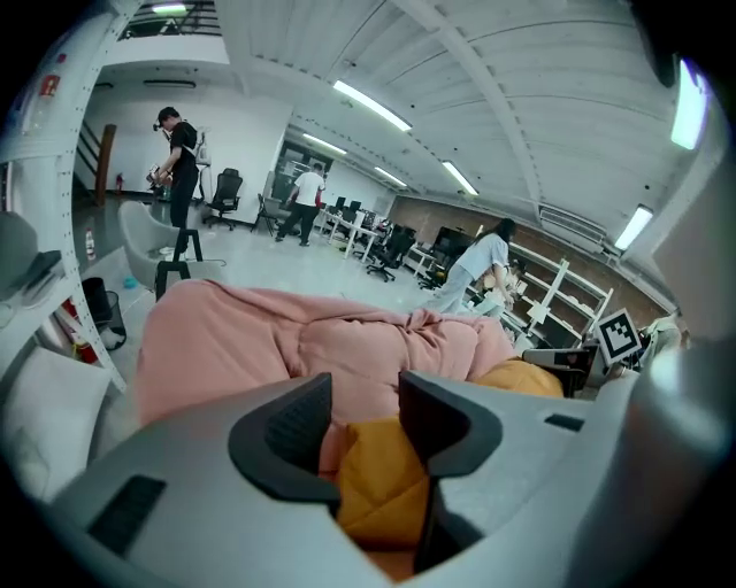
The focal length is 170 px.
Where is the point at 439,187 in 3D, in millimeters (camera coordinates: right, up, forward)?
(2249, 3085, 4543)

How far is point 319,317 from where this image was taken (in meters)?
0.19

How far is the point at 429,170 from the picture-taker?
12.618 feet

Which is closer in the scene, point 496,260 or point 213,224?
point 496,260

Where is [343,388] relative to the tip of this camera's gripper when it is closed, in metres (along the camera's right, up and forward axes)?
(-0.032, -0.054, 0.063)

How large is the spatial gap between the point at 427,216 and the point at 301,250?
3883 mm

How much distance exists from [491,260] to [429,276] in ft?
8.47

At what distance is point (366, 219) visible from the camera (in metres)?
3.69

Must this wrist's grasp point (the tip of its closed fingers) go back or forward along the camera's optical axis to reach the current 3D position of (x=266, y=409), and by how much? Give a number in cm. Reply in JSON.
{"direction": "back", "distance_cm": 5.7}

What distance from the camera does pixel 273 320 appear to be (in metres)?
0.16

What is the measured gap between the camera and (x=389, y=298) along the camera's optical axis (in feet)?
9.10

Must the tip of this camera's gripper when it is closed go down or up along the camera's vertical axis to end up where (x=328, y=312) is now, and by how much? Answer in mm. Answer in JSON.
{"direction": "up", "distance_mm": 27}

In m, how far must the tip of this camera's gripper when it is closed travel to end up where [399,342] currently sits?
0.12

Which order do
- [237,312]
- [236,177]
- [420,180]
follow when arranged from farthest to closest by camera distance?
[420,180] → [236,177] → [237,312]

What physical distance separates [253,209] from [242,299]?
13.458 ft

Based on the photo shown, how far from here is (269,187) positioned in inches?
124.22

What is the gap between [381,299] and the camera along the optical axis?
2.61 metres

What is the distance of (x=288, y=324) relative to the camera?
16.5 cm

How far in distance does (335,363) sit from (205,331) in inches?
4.84

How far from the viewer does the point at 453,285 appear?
67.43 inches

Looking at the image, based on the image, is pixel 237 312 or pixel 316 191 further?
pixel 316 191

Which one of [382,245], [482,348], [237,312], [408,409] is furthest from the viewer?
[382,245]

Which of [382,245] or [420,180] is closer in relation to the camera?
[382,245]

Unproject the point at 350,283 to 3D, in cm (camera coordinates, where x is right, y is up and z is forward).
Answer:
(-23.2, 10.9, 269.4)

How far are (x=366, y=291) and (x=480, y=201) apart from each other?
3.94m

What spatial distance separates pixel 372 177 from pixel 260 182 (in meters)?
3.29

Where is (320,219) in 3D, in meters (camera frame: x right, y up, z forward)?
(-1.433, 2.255, 5.251)
